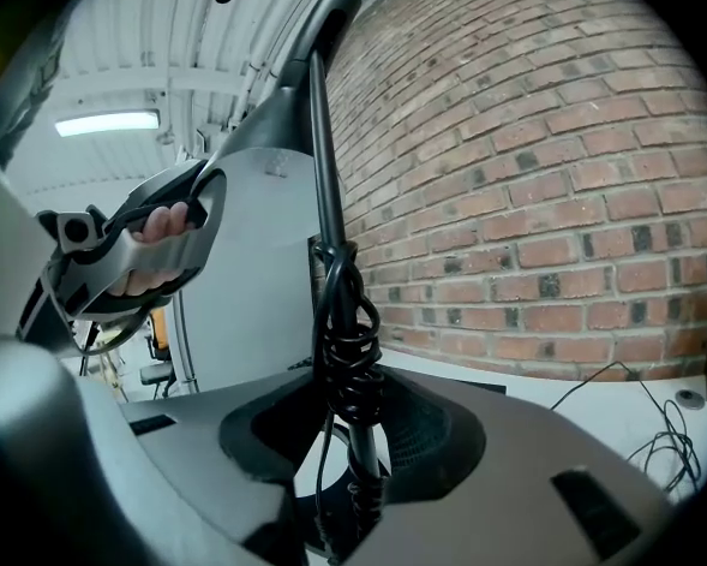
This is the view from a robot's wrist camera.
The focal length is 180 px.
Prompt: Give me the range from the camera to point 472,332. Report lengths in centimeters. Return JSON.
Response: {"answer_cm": 33.5}

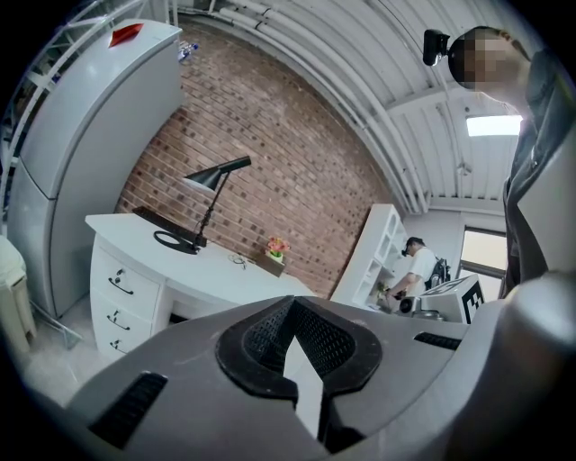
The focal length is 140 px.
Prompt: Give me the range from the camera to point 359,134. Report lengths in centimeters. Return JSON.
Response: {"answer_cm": 136.9}

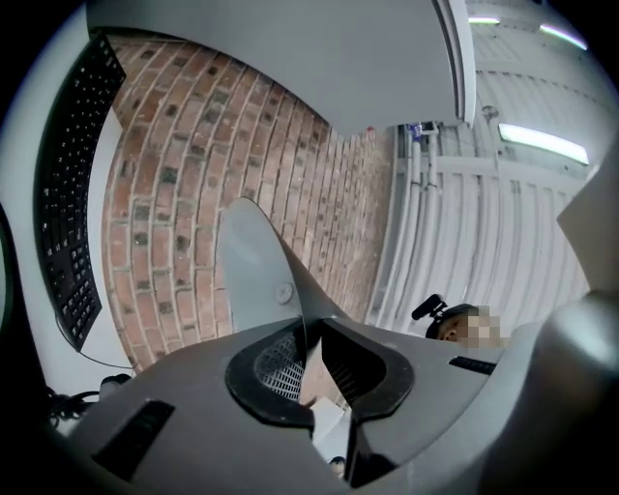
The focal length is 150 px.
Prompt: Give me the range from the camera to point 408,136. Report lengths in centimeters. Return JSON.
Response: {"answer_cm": 117.0}

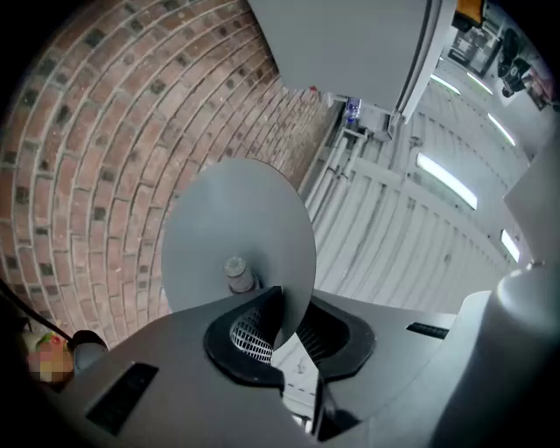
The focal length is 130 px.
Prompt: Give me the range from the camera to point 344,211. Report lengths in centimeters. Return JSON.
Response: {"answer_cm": 163.0}

